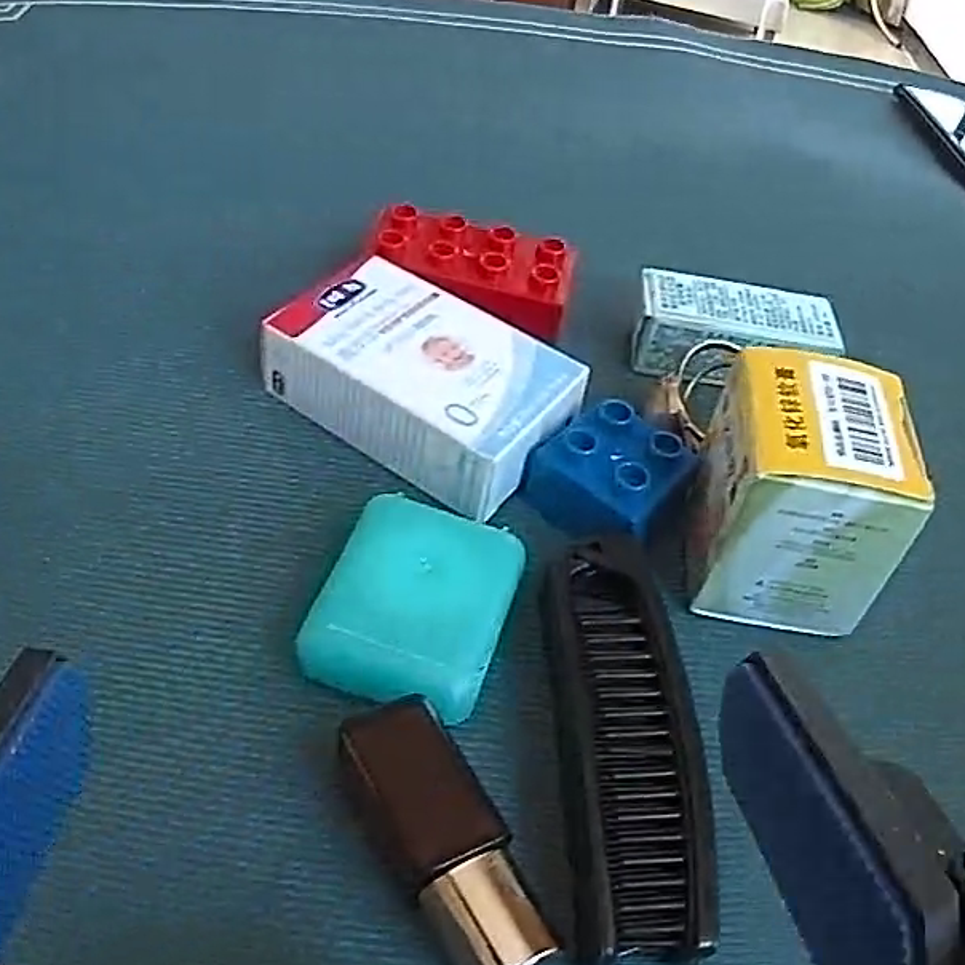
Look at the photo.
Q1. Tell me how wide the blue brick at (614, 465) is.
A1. 32 mm.

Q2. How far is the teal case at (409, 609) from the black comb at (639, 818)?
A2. 65 mm.

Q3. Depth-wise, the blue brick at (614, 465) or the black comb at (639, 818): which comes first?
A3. The black comb.

